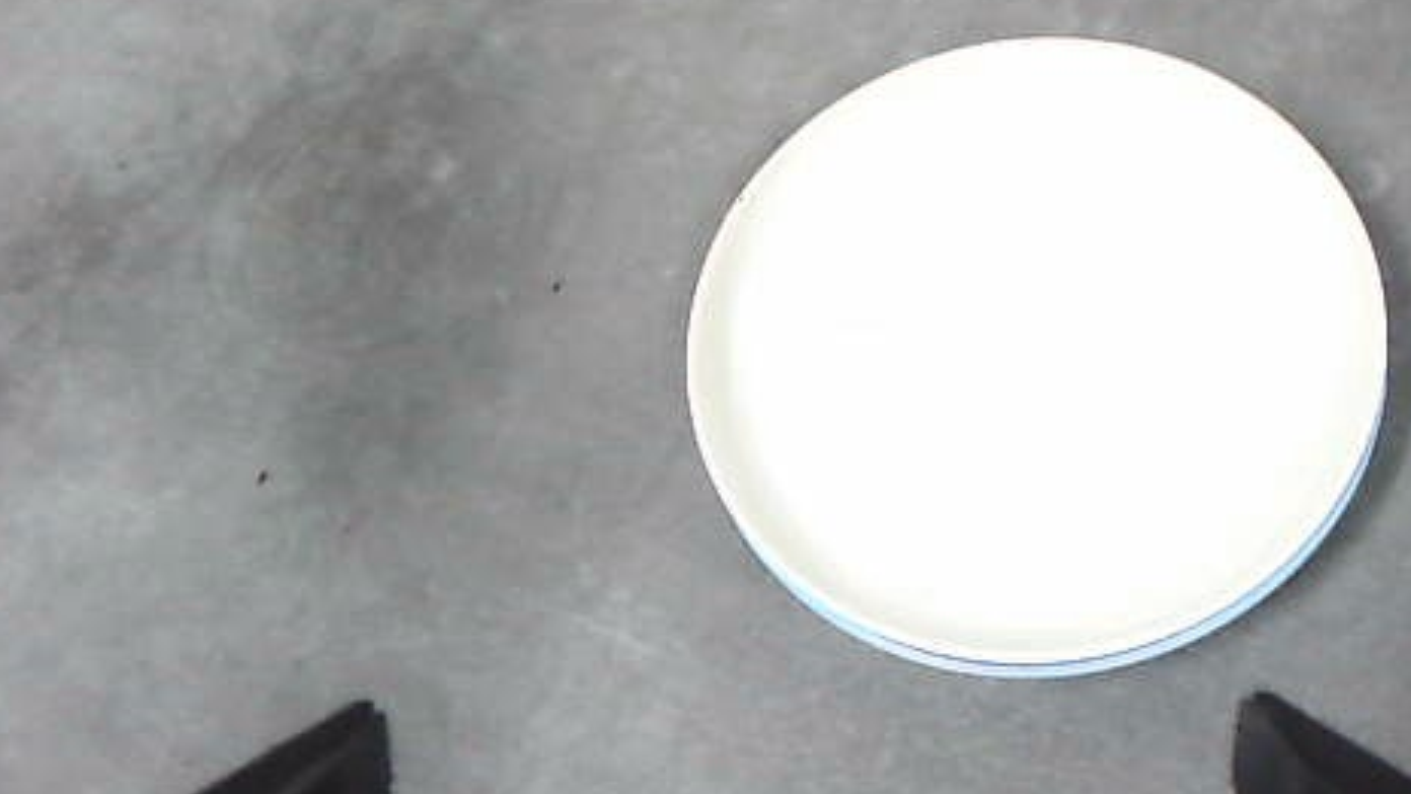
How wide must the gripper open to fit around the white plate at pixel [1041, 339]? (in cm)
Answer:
21.0 cm
